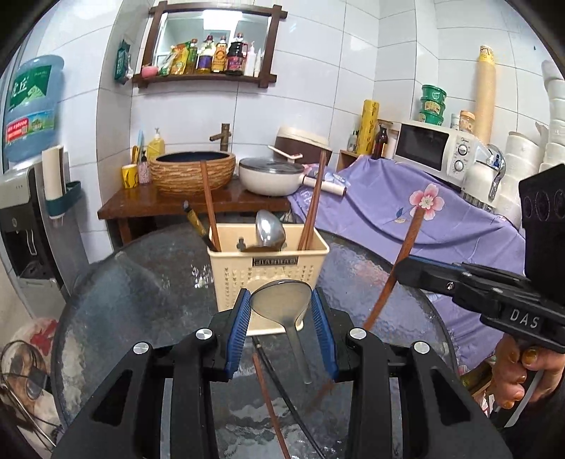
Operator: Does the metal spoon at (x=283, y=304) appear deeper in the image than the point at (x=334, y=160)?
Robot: nope
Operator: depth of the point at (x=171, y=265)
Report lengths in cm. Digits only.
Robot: 42.5
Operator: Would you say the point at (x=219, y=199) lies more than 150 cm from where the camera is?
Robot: nope
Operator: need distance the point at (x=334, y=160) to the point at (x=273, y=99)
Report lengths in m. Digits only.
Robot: 0.562
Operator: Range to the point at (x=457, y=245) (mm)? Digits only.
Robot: 583
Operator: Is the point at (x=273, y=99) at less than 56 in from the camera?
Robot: yep
